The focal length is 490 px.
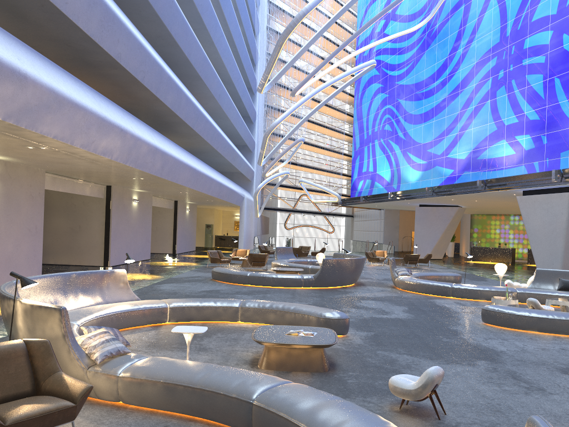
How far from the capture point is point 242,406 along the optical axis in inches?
172

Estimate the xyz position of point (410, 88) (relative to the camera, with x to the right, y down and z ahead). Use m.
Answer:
(9.15, -10.30, 35.82)

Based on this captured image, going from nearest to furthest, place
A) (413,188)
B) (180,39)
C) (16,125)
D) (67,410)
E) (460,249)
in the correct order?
(67,410) < (16,125) < (180,39) < (413,188) < (460,249)

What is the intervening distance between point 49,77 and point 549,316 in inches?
409

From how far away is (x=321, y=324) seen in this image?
28.3 feet

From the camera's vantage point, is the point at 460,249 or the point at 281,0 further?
the point at 281,0

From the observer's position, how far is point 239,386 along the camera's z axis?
179 inches

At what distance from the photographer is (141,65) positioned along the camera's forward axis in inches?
549

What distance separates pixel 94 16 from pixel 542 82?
68.6 ft

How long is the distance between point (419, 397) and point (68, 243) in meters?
19.1

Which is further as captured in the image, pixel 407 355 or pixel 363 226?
pixel 363 226

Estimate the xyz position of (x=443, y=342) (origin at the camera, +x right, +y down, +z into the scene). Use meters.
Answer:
(2.76, 1.95, 8.57)

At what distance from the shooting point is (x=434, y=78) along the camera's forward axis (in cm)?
3272

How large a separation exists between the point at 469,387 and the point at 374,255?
22254 mm

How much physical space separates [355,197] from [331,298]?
28016 mm

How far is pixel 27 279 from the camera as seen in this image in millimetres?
5353

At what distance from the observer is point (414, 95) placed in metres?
35.2

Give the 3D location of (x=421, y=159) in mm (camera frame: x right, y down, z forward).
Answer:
(9448, -4860, 33971)

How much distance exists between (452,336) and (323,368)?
3.68 m

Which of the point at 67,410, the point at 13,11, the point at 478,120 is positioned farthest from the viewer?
the point at 478,120

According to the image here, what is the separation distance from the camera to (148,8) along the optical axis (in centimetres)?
1676

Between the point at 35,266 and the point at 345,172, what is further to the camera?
the point at 345,172

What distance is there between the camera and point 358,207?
4788cm
